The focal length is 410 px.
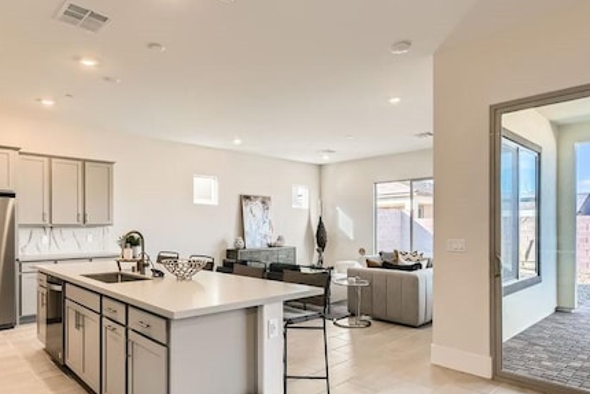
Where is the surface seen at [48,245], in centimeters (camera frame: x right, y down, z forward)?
(-366, 71, 563)

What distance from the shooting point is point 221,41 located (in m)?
3.61

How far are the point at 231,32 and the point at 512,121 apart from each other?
2.51 metres

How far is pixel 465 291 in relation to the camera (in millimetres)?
3781

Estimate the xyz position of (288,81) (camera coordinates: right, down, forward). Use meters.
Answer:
(-0.09, -1.27, 4.66)

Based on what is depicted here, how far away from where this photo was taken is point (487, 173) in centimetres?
373

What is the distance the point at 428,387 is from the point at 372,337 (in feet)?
4.75

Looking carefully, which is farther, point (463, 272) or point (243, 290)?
point (463, 272)

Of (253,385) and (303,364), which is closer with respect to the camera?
(253,385)

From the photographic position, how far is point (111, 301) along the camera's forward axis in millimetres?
2539

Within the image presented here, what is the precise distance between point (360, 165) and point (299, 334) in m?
5.87

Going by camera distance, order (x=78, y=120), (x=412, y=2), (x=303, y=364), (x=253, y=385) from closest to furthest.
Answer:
(x=253, y=385) < (x=412, y=2) < (x=303, y=364) < (x=78, y=120)

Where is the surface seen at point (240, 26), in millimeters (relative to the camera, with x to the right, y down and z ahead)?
(-455, -1371, 3370)

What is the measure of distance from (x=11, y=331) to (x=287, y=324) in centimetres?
389

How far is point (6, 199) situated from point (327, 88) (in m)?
4.24

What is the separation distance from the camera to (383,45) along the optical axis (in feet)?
12.7

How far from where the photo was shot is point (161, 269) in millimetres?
3694

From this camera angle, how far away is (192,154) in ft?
25.5

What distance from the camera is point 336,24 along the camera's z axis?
11.2 feet

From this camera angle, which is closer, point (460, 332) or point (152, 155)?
point (460, 332)

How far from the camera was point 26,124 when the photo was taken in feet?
18.1

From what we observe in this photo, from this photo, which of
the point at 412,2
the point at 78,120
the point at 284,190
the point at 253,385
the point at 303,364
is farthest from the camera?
the point at 284,190

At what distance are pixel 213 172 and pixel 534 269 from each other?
18.9 ft
